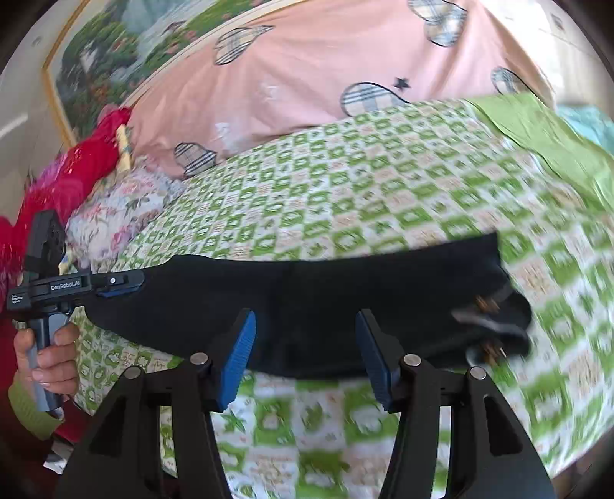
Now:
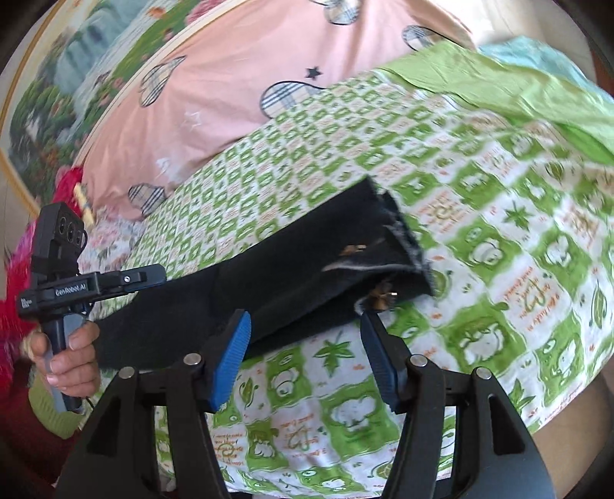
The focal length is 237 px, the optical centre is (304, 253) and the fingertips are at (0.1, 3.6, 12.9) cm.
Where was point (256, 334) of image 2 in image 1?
[334, 357]
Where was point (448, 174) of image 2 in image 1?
[542, 244]
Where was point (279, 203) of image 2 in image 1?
[359, 210]
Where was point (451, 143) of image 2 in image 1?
[540, 210]
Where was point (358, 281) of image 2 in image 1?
[482, 335]
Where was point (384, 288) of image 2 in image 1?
[498, 345]
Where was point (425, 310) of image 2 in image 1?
[515, 369]
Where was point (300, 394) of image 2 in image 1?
[386, 433]
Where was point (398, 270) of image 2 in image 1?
[515, 333]
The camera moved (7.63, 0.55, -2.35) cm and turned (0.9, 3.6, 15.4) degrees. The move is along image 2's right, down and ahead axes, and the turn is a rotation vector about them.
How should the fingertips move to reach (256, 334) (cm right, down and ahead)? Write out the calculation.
Same point in image 1: (334, 357)
Lens distortion: too large to triangulate
Depth by eye ≈ 18.0 cm
Right of the camera ≈ -3.9 cm
Down from the camera ≈ 6.5 cm
From the fingertips = (right, down, depth) - fingertips = (-3.9, 6.5, 18.0) - (0.1, 3.6, 12.9) = (-4.0, 2.9, 5.1) cm
Between the fingers? no
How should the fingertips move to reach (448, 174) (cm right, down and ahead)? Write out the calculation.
Same point in image 1: (542, 244)
Lens distortion: too large to triangulate
Depth by eye ≈ 17.3 cm
Right of the camera ≈ 12.8 cm
Down from the camera ≈ -7.0 cm
From the fingertips = (right, down, depth) - fingertips = (12.8, -7.0, 17.3) - (0.1, 3.6, 12.9) = (12.7, -10.6, 4.4) cm
Between the fingers? no
